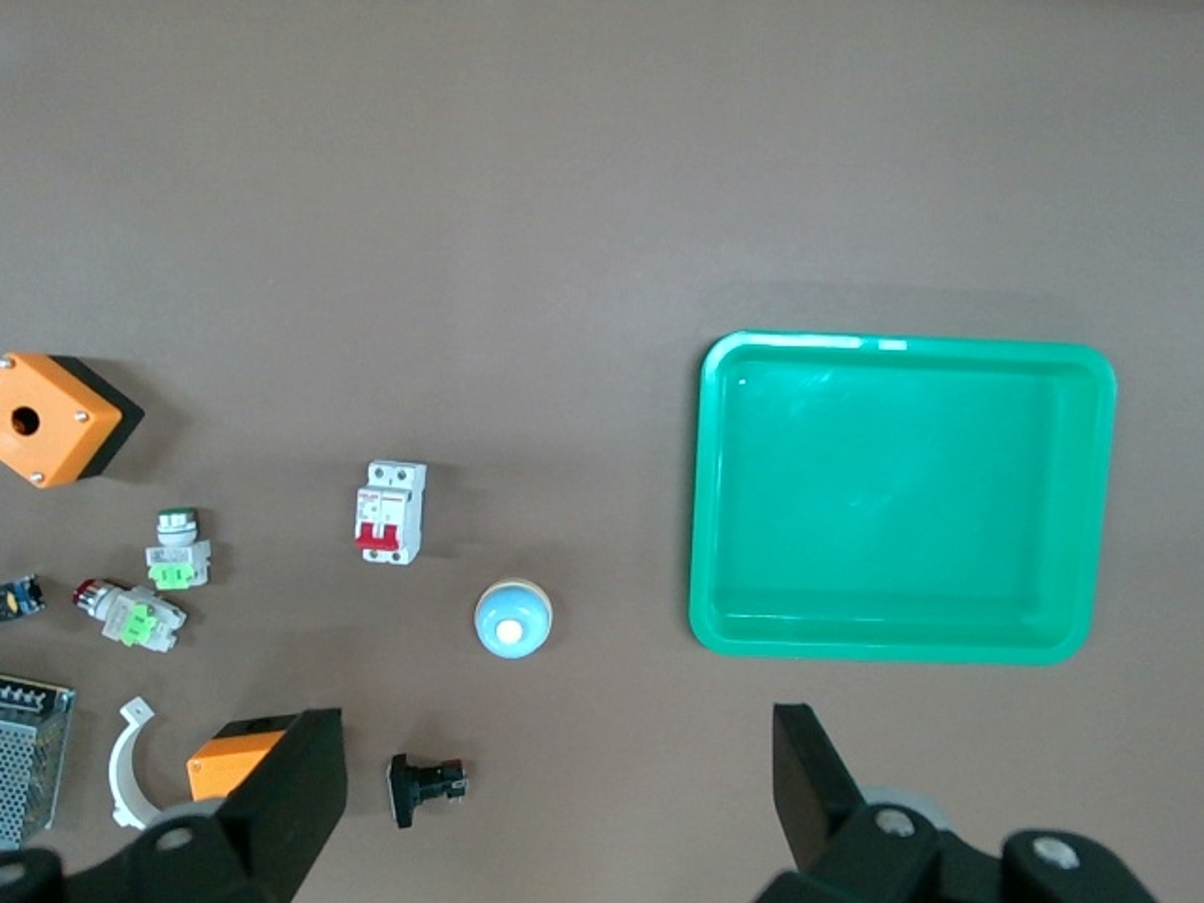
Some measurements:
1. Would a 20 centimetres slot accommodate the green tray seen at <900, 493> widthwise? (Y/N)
N
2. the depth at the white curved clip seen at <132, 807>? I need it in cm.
61.6 centimetres, roughly.
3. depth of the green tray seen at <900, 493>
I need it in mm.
I'd estimate 612 millimetres.
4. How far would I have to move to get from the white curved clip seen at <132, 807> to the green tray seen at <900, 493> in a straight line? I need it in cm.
Straight line: 70.6 centimetres.
